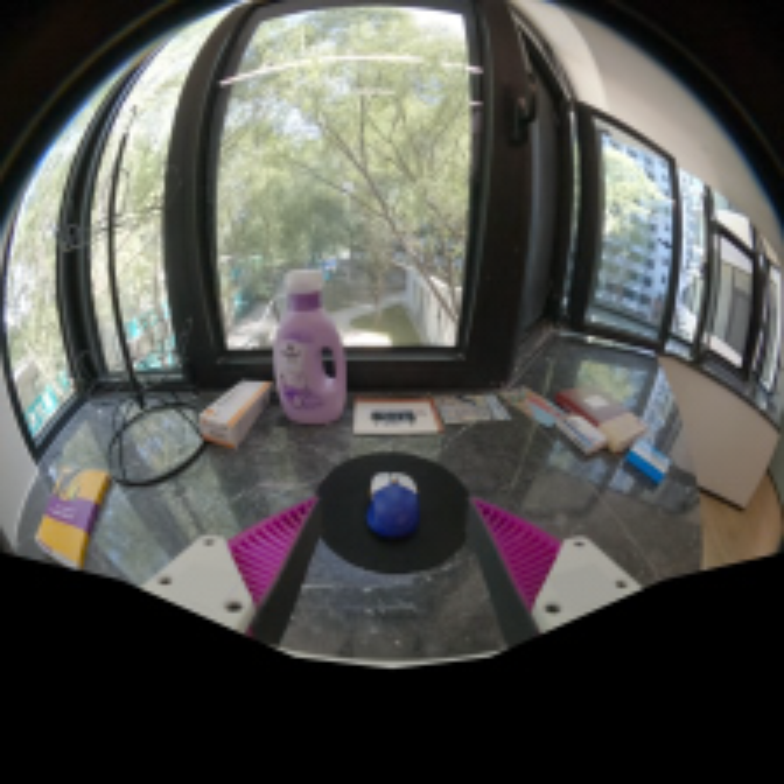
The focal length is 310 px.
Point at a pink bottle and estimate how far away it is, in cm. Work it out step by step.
Location: (309, 397)
Edge pixels: (274, 346), (341, 346)
Size in pixels = 341 - 274 = 67 px
Actual size ≈ 11.4 cm
Distance = focal length · actual size / size in pixels = 310 · 11.4 / 67 = 52.7 cm
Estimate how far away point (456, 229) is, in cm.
56.3
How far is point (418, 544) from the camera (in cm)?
34.3
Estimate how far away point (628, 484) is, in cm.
41.0
